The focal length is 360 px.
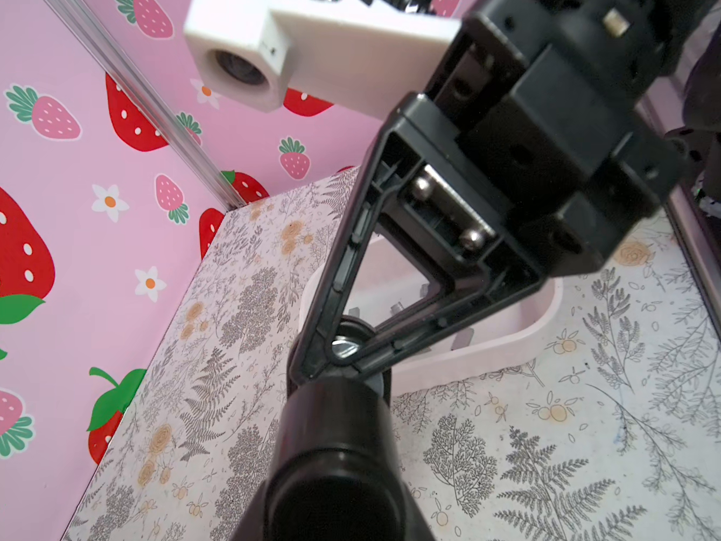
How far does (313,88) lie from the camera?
0.462 feet

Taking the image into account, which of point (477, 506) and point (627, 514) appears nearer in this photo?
point (627, 514)

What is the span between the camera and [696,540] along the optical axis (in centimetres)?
22.5

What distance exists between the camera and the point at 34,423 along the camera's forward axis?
1.528 ft

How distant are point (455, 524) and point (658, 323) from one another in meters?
0.221

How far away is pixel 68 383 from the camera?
51.0 centimetres

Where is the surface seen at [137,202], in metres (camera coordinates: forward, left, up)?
(0.661, 0.423, 0.118)

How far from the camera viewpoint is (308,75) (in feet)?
0.441

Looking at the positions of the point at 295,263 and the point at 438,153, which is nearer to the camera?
the point at 438,153

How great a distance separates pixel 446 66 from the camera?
106mm

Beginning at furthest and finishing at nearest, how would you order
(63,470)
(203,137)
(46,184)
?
(203,137) > (46,184) > (63,470)

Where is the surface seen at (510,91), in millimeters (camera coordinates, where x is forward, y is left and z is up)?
(88, -34, 38)

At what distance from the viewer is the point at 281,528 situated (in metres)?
0.060

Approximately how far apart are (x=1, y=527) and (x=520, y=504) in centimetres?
61.9

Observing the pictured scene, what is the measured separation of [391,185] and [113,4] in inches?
29.40

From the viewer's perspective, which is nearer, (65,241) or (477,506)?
(477,506)

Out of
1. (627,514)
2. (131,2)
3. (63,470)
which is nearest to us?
(627,514)

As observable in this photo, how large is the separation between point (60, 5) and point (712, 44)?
836 millimetres

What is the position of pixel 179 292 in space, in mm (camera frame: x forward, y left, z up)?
(705, 369, -44)

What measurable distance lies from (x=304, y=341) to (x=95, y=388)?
61.0 centimetres

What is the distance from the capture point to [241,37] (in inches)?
4.37

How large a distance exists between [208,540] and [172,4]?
0.713 metres

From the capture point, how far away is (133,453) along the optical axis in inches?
18.83
